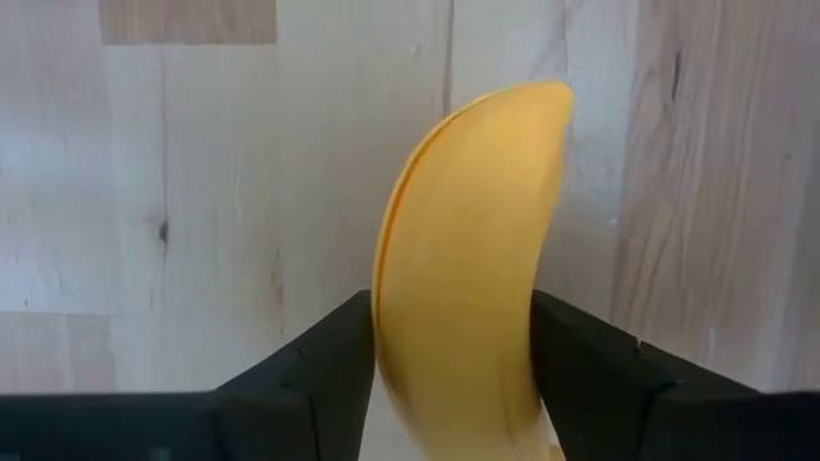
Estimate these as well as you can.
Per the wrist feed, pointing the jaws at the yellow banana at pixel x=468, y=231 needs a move up.
